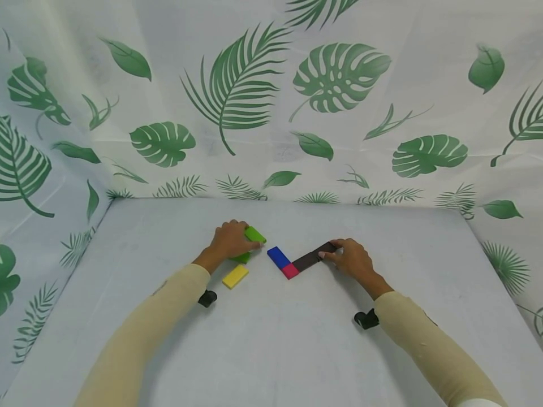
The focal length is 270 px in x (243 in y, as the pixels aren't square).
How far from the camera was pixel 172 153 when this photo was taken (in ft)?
2.123

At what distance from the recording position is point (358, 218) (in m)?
0.778

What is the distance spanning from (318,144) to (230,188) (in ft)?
0.929

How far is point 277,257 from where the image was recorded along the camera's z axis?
0.666 m

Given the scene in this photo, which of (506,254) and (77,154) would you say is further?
(506,254)

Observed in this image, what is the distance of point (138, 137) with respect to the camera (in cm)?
59.2

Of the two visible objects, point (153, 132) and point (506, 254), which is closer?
point (153, 132)

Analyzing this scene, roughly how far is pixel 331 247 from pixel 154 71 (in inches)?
22.36

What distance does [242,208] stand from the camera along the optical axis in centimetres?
79.3

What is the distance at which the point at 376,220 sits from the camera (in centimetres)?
77.7

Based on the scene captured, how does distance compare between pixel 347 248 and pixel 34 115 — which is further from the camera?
pixel 347 248

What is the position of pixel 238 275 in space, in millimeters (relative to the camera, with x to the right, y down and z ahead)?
(-78, 185, 631)

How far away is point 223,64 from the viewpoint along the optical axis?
17.90 inches

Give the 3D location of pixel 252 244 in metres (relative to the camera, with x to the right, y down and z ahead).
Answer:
(-0.043, 0.104, 0.626)

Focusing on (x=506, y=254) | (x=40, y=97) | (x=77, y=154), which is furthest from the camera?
(x=506, y=254)

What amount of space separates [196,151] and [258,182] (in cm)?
18.4

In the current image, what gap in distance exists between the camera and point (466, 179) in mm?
703

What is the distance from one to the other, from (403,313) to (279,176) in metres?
0.425

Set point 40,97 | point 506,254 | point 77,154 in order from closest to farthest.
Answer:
point 40,97 → point 77,154 → point 506,254

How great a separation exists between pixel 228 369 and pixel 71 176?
529 millimetres

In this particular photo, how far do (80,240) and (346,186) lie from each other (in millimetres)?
672

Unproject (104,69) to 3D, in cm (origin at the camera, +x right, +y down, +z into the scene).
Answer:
(-30.1, -26.6, 47.5)

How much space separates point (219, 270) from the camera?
24.95 inches
